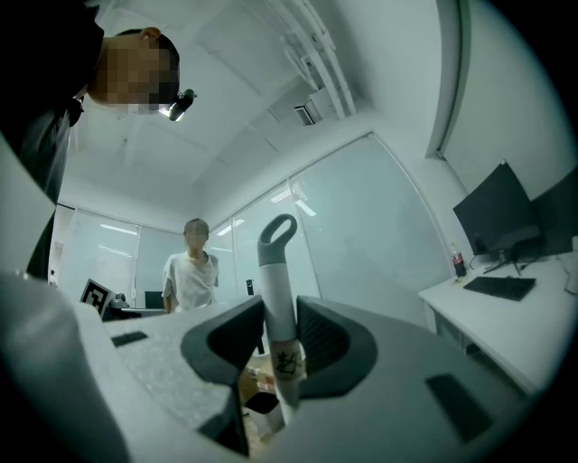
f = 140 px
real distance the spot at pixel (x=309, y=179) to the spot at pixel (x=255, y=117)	153.8 cm.
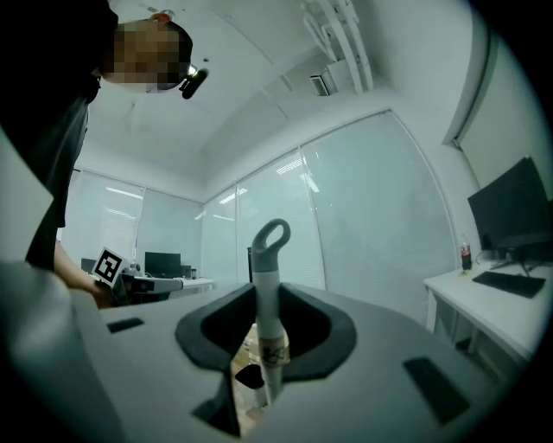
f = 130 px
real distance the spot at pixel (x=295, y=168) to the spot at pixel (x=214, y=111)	197.7 cm.
